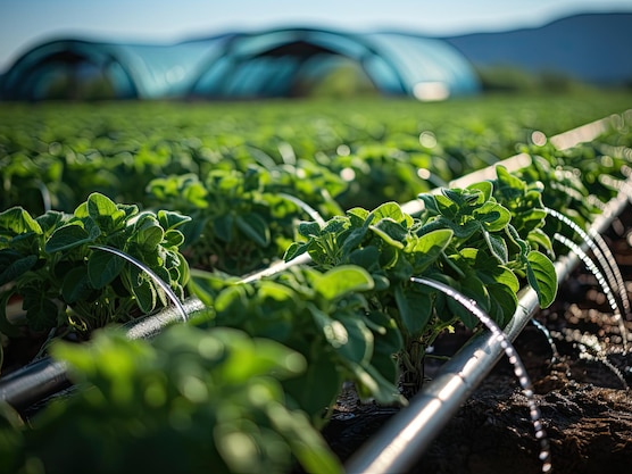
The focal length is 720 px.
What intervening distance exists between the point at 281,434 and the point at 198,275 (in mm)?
493

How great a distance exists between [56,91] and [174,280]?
4417cm

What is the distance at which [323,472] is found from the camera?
43.2 inches

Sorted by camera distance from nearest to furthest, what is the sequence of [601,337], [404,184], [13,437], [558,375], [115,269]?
[13,437]
[115,269]
[558,375]
[601,337]
[404,184]

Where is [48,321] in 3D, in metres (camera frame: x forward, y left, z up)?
(2.30, 0.85, -0.27)

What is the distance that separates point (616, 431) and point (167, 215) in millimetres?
1618

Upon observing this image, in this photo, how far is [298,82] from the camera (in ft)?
137

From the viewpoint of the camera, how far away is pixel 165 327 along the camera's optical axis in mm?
1991

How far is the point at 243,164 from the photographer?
14.1ft

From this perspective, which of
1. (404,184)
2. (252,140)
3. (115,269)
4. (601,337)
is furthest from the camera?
(252,140)

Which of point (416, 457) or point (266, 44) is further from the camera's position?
point (266, 44)

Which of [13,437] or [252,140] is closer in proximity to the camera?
[13,437]

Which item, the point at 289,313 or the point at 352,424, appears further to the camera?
the point at 352,424

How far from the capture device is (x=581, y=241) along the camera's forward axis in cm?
328

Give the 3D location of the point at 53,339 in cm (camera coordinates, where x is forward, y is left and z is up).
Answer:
(240, 87, -34)

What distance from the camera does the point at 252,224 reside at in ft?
10.6

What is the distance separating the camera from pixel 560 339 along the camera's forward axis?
3258 mm

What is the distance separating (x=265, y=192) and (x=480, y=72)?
48.7 metres

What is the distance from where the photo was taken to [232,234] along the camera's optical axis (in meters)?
3.25

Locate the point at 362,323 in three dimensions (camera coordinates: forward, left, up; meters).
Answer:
(1.52, -0.10, -0.18)

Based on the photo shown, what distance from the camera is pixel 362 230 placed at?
1867 mm

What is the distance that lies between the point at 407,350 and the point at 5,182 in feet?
9.53

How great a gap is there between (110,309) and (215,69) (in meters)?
37.8
